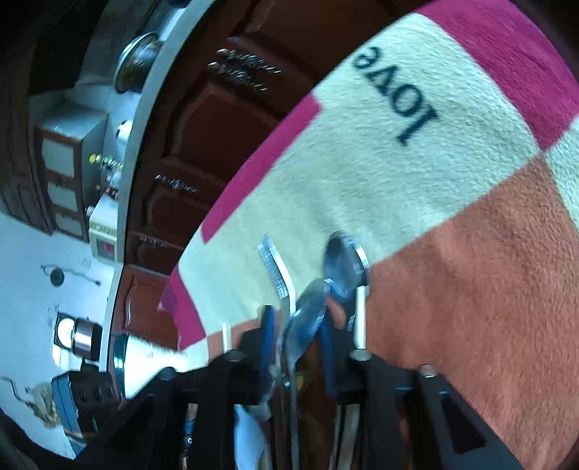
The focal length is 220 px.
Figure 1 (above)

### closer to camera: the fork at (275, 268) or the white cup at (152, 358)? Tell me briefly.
Should be the fork.

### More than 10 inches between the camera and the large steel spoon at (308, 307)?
Nope

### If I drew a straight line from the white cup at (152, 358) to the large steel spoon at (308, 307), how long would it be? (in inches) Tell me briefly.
roughly 12.6 inches

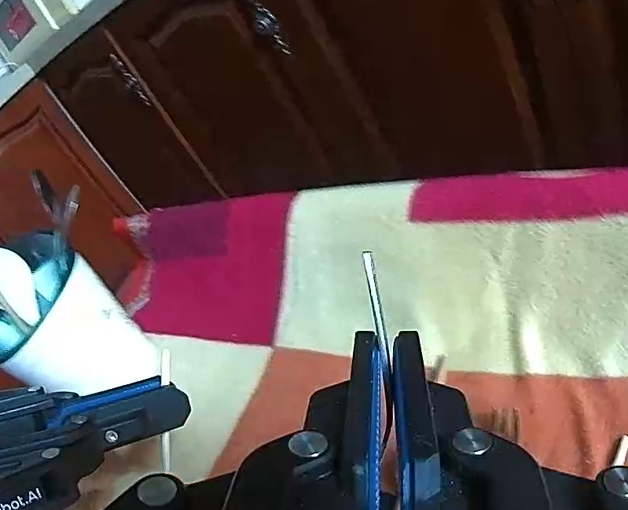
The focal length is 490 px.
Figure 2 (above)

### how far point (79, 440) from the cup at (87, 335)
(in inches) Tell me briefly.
About 8.1 inches apart.

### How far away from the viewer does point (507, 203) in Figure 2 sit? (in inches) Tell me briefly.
9.7 inches from the camera.

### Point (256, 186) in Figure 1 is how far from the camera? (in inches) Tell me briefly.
Maybe 5.9 inches.

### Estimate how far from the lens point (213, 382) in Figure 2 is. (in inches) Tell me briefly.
13.6 inches or so.

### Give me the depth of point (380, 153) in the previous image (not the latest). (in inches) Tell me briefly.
3.7 inches or so.

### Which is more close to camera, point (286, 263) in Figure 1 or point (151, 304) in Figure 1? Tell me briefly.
Point (286, 263) in Figure 1 is closer.

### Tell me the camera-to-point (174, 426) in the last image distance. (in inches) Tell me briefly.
The depth is 7.6 inches.

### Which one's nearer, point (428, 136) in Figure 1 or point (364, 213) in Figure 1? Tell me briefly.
Point (428, 136) in Figure 1 is nearer.

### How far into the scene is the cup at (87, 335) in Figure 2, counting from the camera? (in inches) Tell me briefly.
Depth: 13.1 inches.

